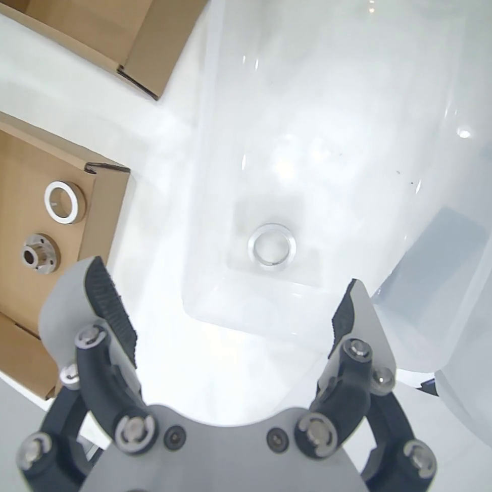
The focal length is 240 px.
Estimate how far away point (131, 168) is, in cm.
26.7
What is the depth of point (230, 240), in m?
0.266
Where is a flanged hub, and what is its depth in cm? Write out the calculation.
Location: (40, 253)
Edge pixels: (40, 233), (40, 274)
Size in the image = 274 − 233 = 41 px
Actual size ≈ 5.6 cm
Depth = focal length × actual size / size in the image = 240 × 5.6 / 41 = 32.8 cm
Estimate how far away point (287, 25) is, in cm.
19.8
